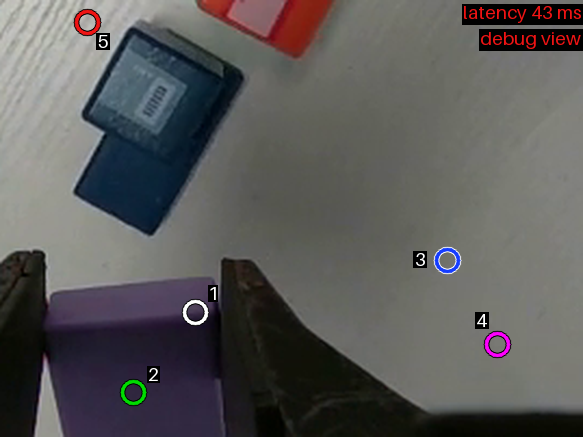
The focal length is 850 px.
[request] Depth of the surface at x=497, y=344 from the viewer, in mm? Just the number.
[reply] 308
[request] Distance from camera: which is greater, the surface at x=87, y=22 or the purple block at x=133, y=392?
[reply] surface at x=87, y=22
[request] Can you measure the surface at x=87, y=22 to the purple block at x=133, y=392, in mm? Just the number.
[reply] 155
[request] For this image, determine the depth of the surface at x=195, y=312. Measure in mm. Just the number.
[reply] 142
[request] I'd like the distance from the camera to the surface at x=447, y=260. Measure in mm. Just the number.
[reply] 297
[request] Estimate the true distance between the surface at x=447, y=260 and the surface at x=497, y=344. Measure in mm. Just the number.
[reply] 36
